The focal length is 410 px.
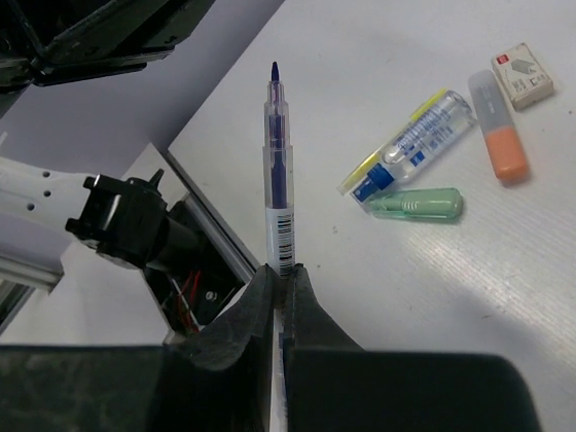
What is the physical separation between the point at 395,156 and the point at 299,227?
12.7cm

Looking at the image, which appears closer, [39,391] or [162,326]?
[39,391]

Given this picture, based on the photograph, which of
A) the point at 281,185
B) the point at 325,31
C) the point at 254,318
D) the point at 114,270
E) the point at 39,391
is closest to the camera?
the point at 39,391

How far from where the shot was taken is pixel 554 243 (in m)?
0.28

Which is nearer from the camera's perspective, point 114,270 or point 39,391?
point 39,391

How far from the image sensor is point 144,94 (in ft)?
2.21

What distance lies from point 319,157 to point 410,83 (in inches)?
4.95

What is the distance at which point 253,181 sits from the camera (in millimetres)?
515

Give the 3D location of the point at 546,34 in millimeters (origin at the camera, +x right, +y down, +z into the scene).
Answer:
(233, -164, 358)

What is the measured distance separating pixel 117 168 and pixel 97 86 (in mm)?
140

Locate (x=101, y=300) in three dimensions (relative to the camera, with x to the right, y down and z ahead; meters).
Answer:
(-0.279, 0.127, 0.606)

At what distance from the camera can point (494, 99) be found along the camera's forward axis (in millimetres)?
345

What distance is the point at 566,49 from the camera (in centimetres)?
34.0

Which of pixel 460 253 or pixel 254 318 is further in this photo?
pixel 460 253

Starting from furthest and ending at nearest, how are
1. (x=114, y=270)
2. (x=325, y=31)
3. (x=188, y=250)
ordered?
(x=114, y=270)
(x=325, y=31)
(x=188, y=250)

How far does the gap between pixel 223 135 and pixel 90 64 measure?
1.533 feet

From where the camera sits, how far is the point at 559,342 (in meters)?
0.26

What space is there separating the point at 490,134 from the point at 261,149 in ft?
0.94

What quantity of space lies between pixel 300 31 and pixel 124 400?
0.64 m

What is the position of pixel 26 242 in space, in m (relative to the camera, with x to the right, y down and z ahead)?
(-0.448, 0.045, 0.696)

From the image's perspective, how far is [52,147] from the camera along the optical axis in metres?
0.64

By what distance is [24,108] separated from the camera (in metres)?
0.60

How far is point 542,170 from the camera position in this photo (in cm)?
31.0
